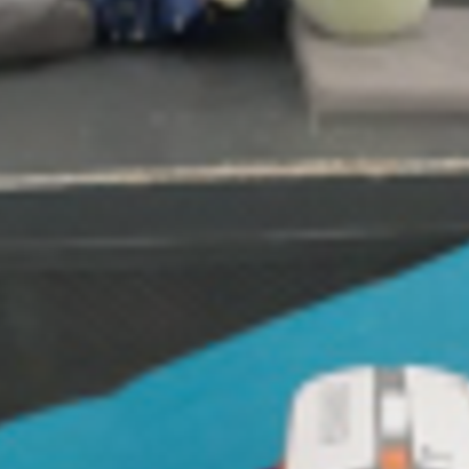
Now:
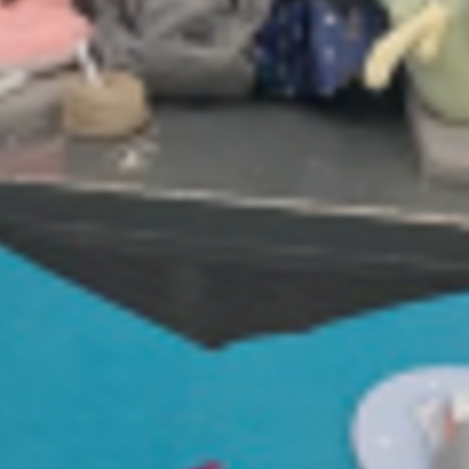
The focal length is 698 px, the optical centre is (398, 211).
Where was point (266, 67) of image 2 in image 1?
[106, 6]
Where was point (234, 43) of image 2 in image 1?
out of view
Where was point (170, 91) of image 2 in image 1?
out of view
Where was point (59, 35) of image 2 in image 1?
out of view
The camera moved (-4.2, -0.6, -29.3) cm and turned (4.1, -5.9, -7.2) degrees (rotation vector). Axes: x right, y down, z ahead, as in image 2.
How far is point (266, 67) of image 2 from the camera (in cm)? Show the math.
Same point in image 1: (106, 6)
Lens distortion: too large to triangulate
Depth by eye ≈ 125.4 cm
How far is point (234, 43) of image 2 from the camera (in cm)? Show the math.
Same point in image 1: out of view, so can't triangulate
Depth by eye ≈ 118.4 cm
